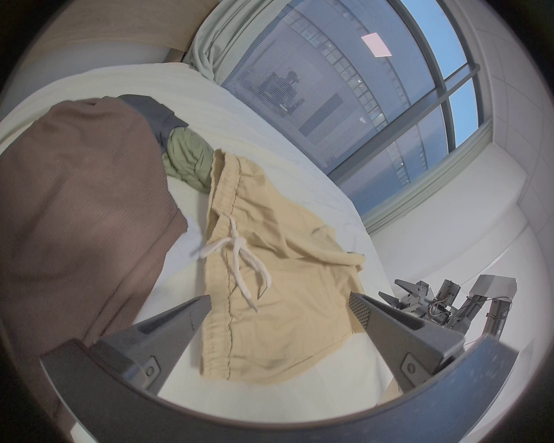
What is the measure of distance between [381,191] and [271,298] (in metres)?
1.91

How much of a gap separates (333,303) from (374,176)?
158.6 centimetres

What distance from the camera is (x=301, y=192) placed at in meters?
0.53

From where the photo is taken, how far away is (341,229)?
0.64 meters

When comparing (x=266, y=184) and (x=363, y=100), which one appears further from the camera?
(x=363, y=100)

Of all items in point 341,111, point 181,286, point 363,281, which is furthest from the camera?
point 341,111

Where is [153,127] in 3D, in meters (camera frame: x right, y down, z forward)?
(-0.177, -0.137, 0.155)

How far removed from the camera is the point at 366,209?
1748 mm

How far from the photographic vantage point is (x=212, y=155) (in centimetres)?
23.2

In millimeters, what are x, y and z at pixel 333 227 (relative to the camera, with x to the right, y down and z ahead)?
(219, 22, 559)

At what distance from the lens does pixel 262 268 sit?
0.18 metres

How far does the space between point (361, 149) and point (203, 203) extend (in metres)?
1.55

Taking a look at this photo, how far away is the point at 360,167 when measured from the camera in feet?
4.19

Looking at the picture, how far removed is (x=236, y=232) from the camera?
180 millimetres

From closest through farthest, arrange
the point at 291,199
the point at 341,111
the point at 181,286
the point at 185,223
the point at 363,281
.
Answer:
the point at 181,286 < the point at 185,223 < the point at 291,199 < the point at 363,281 < the point at 341,111

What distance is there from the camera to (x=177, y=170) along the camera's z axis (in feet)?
0.66

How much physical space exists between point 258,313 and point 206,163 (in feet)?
0.76

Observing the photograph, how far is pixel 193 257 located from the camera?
160 mm

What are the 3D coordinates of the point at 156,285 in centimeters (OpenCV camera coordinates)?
(-12.1, 6.3, 11.8)

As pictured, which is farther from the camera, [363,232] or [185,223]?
[363,232]

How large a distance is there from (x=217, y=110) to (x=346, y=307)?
2.449 ft

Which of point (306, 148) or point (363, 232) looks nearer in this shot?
point (363, 232)

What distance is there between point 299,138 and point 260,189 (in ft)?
3.99
